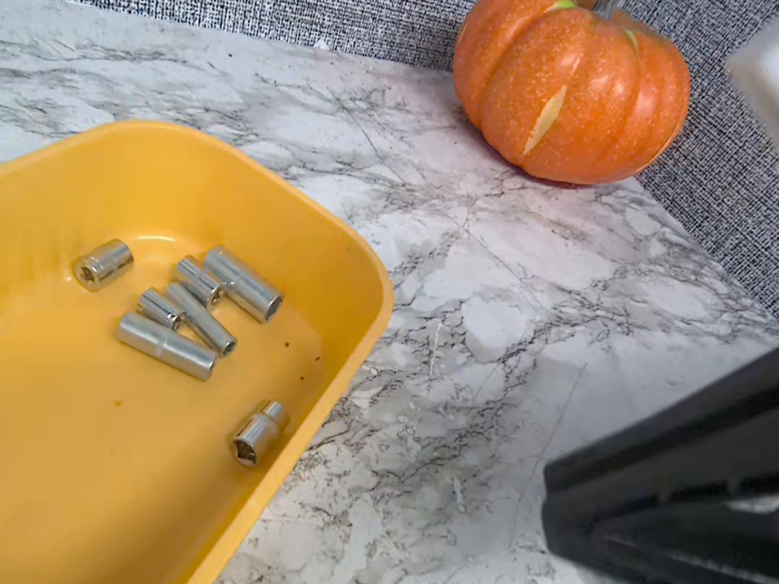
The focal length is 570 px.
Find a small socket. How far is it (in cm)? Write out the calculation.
Position in the image: (253, 443)
Edges: (239, 461), (283, 406)
Size in the image = √((283 - 239)² + (461 - 406)²) = 70 px
Real size ≈ 3.2 cm
Distance = focal length × real size / size in the image = 570 × 3.2 / 70 = 26.1 cm
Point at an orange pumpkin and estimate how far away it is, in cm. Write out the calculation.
Position in the image: (571, 84)
Edges: (463, 23), (665, 147)
Size in the image = √((665 - 463)² + (147 - 23)²) = 237 px
Real size ≈ 20.1 cm
Distance = focal length × real size / size in the image = 570 × 20.1 / 237 = 48.3 cm
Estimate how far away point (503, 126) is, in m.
0.506
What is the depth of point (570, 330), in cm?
41.3
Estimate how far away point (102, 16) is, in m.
0.443
